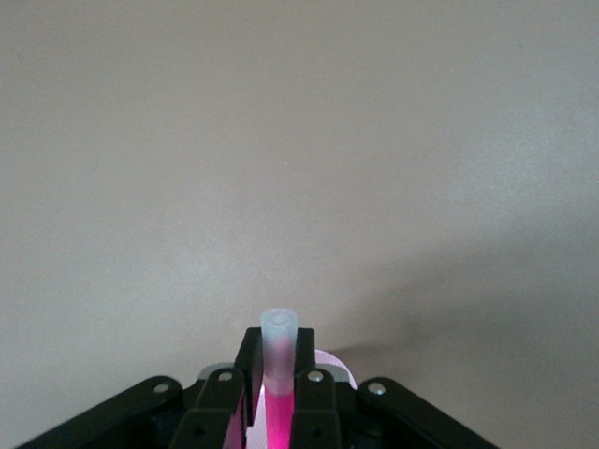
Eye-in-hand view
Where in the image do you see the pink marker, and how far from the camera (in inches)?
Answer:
x=279, y=392, 6.2 inches
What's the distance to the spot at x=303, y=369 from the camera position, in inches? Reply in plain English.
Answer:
From the lens, the spot at x=303, y=369 is about 5.0 inches away.
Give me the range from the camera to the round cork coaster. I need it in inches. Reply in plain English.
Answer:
There isn't a round cork coaster in this view.
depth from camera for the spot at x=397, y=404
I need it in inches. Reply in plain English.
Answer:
The distance from the camera to the spot at x=397, y=404 is 4.0 inches.
